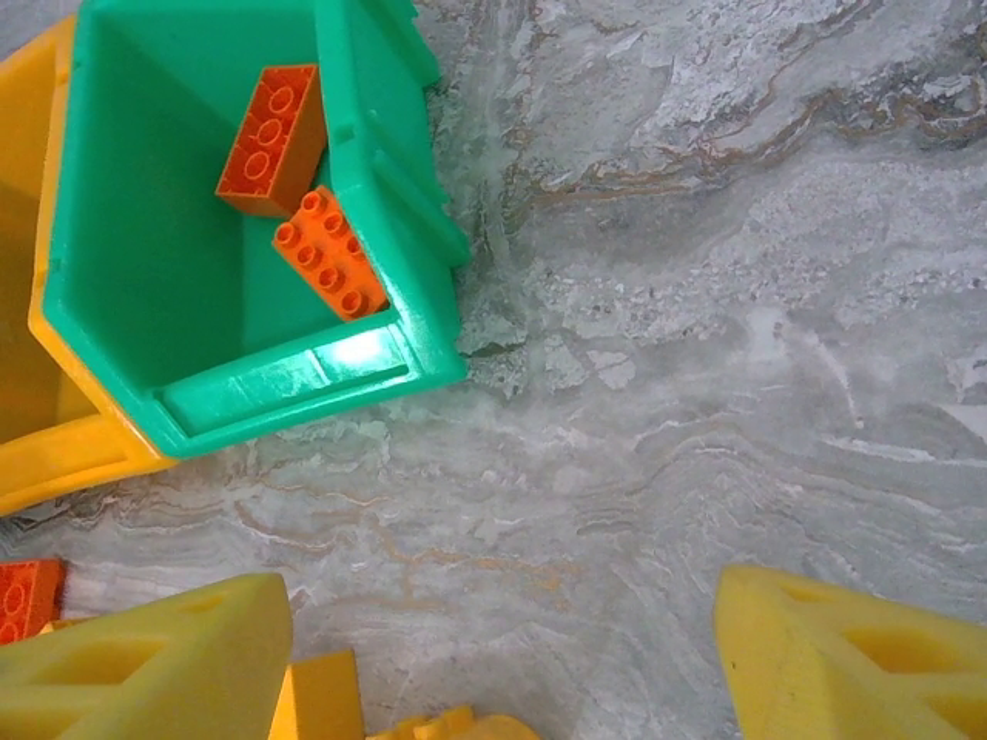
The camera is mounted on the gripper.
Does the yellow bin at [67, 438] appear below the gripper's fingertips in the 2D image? no
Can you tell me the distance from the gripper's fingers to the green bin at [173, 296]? 7.7 in
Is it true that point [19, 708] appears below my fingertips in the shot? yes
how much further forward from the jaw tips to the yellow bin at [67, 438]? 5.0 in
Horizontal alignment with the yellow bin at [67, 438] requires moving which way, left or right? left
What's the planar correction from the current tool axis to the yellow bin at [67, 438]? left 6.5 in and down 1.9 in
